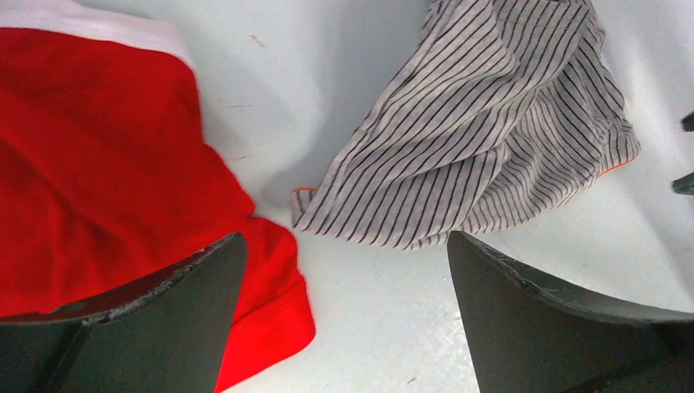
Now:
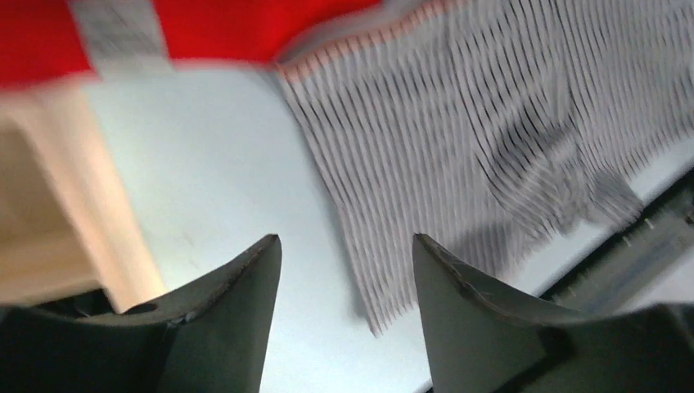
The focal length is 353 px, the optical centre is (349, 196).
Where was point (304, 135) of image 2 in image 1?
out of view
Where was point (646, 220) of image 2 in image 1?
out of view
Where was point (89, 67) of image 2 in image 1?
out of view
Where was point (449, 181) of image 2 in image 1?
out of view
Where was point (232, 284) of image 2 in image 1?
on the gripper
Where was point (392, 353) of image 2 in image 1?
out of view
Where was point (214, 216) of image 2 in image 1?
out of view
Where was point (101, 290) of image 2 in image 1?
out of view
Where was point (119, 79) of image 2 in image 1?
out of view
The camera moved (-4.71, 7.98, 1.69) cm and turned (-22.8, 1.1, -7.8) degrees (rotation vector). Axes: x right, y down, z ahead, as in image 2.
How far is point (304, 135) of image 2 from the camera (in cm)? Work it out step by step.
Same point in image 1: out of view, so can't triangulate
Estimated depth ~ 21.6 cm
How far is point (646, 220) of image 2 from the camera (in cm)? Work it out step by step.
Same point in image 1: out of view, so can't triangulate
Estimated depth ~ 39.5 cm
